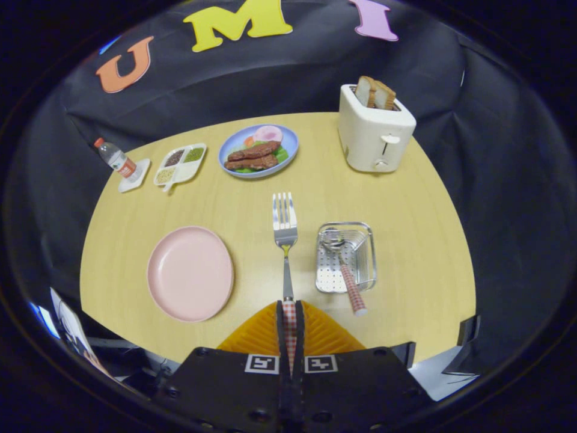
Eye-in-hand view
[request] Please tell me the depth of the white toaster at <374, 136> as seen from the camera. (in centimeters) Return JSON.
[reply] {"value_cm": 30.3}
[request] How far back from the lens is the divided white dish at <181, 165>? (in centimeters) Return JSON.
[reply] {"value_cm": 46.6}
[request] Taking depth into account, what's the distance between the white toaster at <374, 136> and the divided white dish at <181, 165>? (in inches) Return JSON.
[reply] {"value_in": 19.2}
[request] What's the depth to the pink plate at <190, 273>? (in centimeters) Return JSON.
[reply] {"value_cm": 33.1}
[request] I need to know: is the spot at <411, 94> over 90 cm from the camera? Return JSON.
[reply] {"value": false}
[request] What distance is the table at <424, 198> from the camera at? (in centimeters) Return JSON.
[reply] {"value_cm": 36.5}
